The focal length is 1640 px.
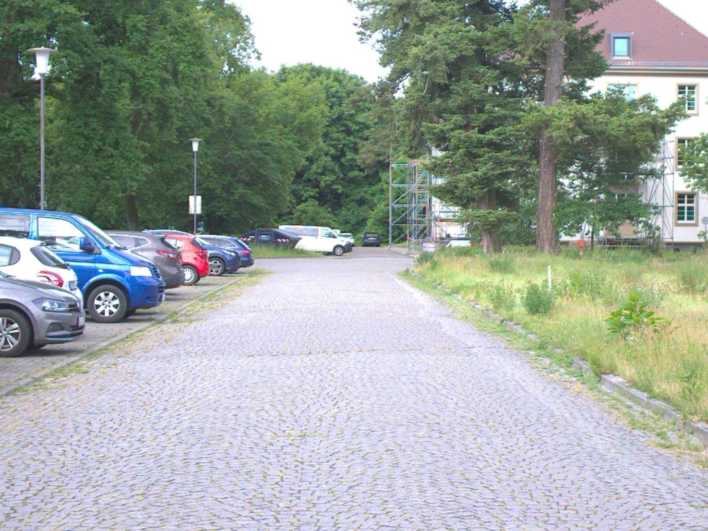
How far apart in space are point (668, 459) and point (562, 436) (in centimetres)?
116

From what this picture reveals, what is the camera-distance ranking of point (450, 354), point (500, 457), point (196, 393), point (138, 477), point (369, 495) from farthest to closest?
1. point (450, 354)
2. point (196, 393)
3. point (500, 457)
4. point (138, 477)
5. point (369, 495)

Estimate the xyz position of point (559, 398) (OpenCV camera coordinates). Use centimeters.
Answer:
(194, 124, 1550)

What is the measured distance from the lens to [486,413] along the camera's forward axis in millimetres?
13781

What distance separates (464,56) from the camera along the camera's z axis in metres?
67.7

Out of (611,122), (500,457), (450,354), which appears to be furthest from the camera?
(611,122)

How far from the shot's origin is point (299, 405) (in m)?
14.3

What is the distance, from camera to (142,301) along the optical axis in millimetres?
28920

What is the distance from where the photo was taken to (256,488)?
9698 millimetres

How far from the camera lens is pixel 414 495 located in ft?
31.1

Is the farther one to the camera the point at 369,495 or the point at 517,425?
the point at 517,425

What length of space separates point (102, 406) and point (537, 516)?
6340 millimetres

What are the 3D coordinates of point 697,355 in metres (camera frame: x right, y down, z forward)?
(3.32, 0.87, 15.88)

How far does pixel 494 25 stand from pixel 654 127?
29.9 feet

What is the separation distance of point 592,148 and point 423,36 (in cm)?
881

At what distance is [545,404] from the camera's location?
48.5 ft

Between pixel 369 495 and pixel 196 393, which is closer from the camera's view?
pixel 369 495

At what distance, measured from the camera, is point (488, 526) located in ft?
27.9

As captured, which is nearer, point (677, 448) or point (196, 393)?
point (677, 448)

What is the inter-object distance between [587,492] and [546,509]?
0.74 meters

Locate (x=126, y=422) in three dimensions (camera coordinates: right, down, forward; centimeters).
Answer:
(-180, 123, 1308)

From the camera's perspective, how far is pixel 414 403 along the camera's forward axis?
47.2 ft

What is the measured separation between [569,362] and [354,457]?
9.14 metres
